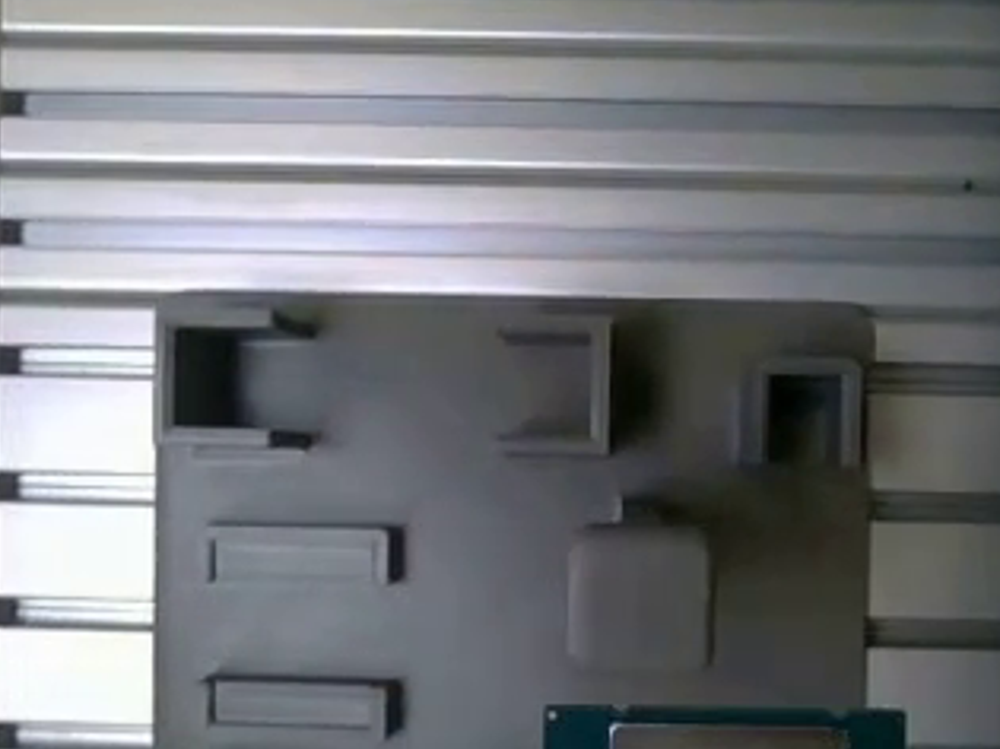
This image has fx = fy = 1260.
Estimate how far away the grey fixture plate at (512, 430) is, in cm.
38.6
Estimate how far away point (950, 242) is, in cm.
38.4
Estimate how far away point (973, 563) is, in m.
0.388
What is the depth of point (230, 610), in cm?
38.3
